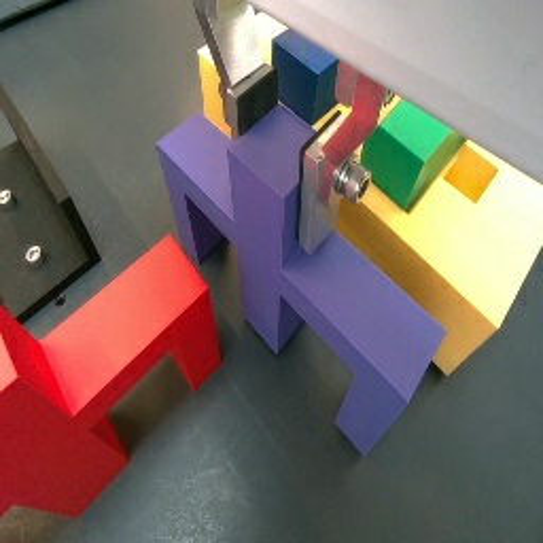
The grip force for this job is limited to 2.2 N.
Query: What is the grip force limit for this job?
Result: 2.2 N
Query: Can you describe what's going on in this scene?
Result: Metal gripper fingers are positioned around the upright middle of a purple, branching block on a dark grey surface. Behind it is a yellow block with green and blue pieces and a square hole, while a red piece sits at the lower left. A black part with screws is at the left edge.
Query: Give me the depth of the spot at pixel (x=230, y=440). Give it in cm.
Result: 18.2 centimetres
Query: Tell me the distance from the viewpoint to the spot at pixel (x=450, y=160). Give it in cm.
Result: 20.5 centimetres
Query: Give me the depth of the red block located at (x=107, y=372). Give it in cm.
Result: 12.7 centimetres
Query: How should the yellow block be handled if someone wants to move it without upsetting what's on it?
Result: Keep it level and move it slowly so the pieces sitting in it don't tip out.
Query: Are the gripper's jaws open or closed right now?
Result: Closed around the purple piece
